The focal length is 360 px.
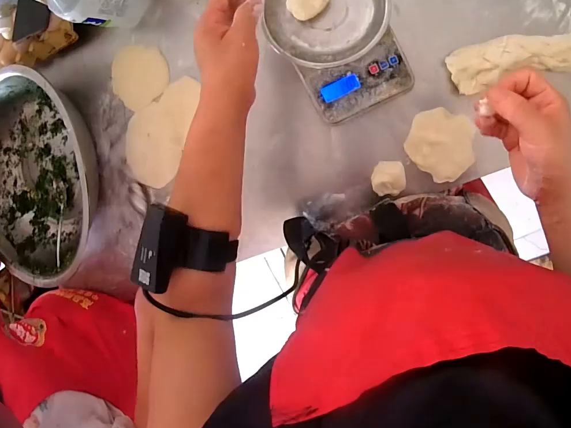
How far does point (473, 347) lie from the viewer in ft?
0.435

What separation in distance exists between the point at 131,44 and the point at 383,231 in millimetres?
479

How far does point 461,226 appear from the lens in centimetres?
38.7

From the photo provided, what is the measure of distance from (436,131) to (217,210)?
328 mm

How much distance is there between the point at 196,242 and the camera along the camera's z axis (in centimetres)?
30.0

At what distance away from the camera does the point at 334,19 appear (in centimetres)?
39.1

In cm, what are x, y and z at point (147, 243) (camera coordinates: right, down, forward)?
(-11.0, 2.3, 26.5)

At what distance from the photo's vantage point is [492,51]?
1.246 ft

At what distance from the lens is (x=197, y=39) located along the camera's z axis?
0.959 ft

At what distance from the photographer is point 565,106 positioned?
0.697ft

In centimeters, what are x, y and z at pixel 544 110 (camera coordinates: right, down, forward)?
(19.9, -8.3, 21.5)

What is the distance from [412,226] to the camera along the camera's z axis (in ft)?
1.282

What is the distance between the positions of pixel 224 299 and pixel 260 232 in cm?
22.3

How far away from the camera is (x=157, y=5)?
0.458 metres

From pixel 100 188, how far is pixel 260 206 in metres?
0.307

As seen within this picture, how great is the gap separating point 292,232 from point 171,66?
311mm

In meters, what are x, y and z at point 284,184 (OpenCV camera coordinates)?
(-0.001, -0.047, 0.571)
